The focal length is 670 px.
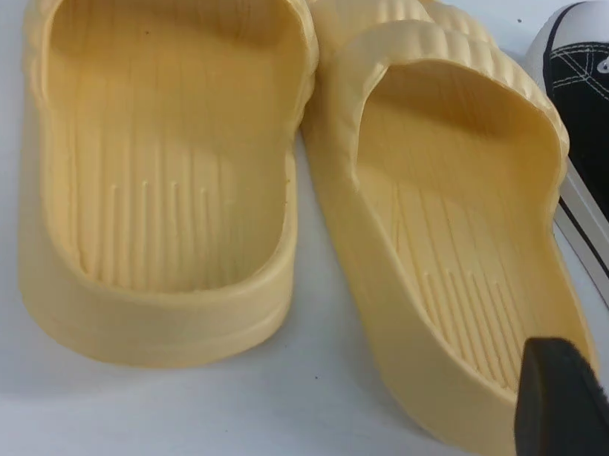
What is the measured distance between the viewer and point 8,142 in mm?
244

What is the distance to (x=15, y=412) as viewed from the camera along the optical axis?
0.611 feet

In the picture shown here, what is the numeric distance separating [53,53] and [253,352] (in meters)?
0.13

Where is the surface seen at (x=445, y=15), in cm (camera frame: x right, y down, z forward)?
(6.1, -9.2, 28.5)

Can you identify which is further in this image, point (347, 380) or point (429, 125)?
point (429, 125)

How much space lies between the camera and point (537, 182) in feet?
0.87

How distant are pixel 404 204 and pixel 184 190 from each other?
84 millimetres

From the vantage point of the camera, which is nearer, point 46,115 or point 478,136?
point 46,115

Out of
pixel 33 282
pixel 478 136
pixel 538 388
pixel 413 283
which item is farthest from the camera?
pixel 478 136

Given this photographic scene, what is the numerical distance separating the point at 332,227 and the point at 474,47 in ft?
0.28

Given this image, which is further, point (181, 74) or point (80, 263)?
point (181, 74)

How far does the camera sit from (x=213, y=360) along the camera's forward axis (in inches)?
7.51

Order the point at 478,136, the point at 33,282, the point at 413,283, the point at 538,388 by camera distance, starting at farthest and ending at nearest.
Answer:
the point at 478,136, the point at 413,283, the point at 33,282, the point at 538,388

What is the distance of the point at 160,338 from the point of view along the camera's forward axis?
18.2cm

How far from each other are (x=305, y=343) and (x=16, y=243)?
0.10 m

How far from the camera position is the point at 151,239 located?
0.21 meters

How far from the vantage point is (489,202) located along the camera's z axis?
0.27m

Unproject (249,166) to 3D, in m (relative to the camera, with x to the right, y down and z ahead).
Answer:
(-0.020, -0.022, 0.243)

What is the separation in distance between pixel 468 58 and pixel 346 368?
4.65 inches

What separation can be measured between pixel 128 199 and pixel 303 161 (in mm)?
78

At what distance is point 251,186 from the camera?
237 millimetres

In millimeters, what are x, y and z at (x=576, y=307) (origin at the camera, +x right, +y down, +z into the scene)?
(98, 29, 234)

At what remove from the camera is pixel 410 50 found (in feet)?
0.77
